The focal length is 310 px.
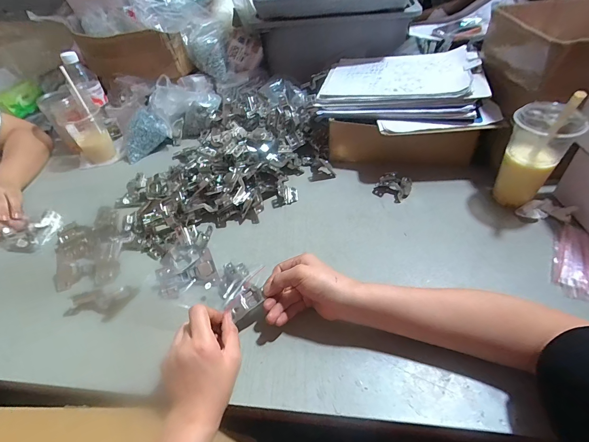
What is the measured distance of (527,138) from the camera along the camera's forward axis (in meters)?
0.489

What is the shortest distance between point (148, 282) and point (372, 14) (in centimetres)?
75.8

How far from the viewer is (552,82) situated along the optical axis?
18.23 inches

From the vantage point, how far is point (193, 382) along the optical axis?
33.6 cm

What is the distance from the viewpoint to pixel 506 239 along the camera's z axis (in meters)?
0.519

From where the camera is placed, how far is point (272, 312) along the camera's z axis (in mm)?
411

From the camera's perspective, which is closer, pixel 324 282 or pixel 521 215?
pixel 324 282

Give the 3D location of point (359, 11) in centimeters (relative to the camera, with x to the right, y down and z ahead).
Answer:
(15.4, -49.4, 73.5)

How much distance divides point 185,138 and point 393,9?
23.22 inches

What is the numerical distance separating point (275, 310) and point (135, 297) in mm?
235

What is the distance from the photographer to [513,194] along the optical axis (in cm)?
58.1

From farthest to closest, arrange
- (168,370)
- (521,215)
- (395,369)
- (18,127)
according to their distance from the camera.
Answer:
1. (18,127)
2. (521,215)
3. (395,369)
4. (168,370)

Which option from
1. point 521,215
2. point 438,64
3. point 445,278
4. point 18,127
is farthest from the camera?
point 18,127

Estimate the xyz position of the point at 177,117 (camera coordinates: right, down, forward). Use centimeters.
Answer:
(-31.1, -27.3, 82.8)

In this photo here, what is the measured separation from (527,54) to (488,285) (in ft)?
1.325

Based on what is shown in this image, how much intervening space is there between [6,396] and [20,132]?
2.057 feet

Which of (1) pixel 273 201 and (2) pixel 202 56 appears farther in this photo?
(2) pixel 202 56

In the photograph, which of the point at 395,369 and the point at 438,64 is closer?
the point at 395,369

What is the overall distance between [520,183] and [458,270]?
0.699 feet

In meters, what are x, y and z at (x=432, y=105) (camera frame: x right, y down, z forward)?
(0.264, -0.221, 0.600)

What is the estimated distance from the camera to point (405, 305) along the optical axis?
36.7 cm

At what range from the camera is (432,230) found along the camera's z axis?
1.777 feet

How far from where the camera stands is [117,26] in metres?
0.756
